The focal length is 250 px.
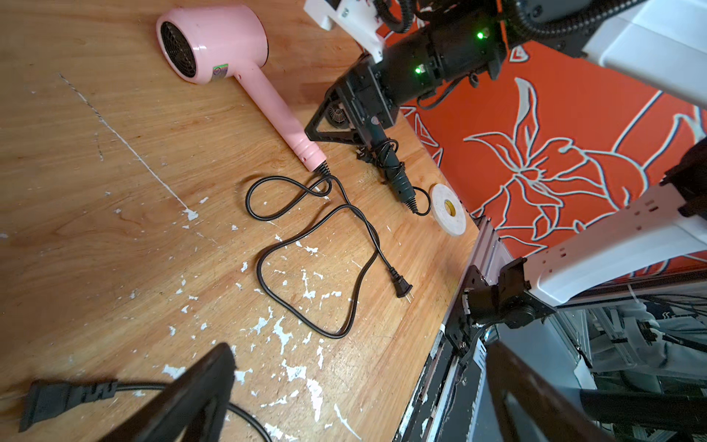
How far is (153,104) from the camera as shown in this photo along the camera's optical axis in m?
0.287

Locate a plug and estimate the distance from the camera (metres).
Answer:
[400, 286], 0.399 metres

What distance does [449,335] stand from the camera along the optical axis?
43.8 centimetres

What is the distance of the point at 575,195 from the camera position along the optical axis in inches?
23.26

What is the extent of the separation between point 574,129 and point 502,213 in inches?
9.60

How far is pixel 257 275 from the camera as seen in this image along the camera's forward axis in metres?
0.278

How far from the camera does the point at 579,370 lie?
2.381ft

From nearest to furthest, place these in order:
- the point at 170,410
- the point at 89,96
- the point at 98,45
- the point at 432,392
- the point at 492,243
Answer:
the point at 170,410, the point at 89,96, the point at 98,45, the point at 432,392, the point at 492,243

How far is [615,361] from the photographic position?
1.094 meters

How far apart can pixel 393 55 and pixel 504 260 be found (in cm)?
64.4

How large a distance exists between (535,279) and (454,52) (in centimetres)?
34.6

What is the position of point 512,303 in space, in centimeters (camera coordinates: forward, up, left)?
(42.8, -14.5, -26.6)

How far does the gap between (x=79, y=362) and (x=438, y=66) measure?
377 mm

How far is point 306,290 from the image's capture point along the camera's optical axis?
0.314 metres

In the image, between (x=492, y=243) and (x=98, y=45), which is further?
(x=492, y=243)

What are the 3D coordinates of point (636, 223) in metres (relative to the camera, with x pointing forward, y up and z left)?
(0.303, -0.012, -0.342)

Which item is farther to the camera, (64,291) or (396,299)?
(396,299)

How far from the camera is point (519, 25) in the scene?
8.08 inches
